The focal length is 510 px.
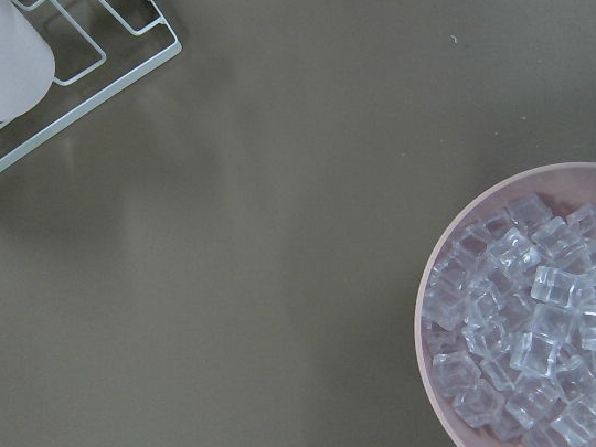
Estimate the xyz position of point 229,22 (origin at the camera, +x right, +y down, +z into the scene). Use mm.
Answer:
(-58, -169, 431)

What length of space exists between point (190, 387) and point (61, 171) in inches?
8.05

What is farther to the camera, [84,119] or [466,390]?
[84,119]

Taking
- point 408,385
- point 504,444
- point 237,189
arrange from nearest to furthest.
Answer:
point 504,444, point 408,385, point 237,189

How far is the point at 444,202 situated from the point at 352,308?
0.360 feet

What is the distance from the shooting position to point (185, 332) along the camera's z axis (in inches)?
15.68

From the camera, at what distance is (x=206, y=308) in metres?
0.400

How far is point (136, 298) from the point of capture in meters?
0.403

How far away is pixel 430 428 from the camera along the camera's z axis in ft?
1.252

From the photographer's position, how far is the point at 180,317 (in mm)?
400

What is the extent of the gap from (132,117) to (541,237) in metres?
0.322

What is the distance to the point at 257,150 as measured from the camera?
41.6 centimetres

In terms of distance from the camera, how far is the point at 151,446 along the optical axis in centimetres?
38.8

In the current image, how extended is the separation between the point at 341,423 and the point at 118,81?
0.323 meters

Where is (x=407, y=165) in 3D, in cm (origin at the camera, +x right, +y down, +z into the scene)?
(8.7, -4.7, 40.9)

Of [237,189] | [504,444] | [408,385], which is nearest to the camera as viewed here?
[504,444]

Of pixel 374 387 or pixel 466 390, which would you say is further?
pixel 374 387

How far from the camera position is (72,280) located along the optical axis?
40.7 centimetres

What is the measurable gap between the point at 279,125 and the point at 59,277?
21.5 cm

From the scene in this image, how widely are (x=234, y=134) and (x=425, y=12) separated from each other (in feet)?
0.614

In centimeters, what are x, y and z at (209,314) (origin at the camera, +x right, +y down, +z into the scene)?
(-6.9, 7.1, 40.0)

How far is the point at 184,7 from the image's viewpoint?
435 millimetres
